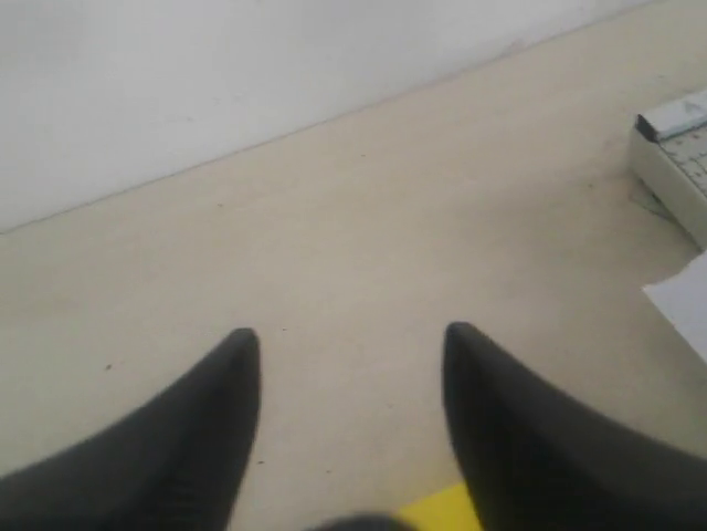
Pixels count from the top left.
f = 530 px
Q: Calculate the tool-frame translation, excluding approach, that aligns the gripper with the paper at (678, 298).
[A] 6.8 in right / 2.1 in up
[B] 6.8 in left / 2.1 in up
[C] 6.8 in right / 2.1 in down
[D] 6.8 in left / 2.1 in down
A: [C]
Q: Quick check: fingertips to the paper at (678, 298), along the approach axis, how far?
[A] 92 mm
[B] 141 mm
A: [B]
